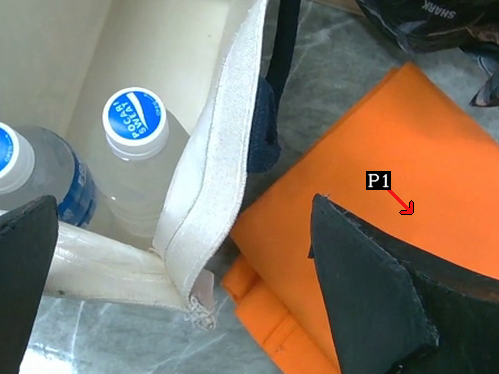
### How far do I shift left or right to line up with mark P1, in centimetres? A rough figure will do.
right by 19

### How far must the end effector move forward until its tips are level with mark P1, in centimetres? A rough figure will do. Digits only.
12

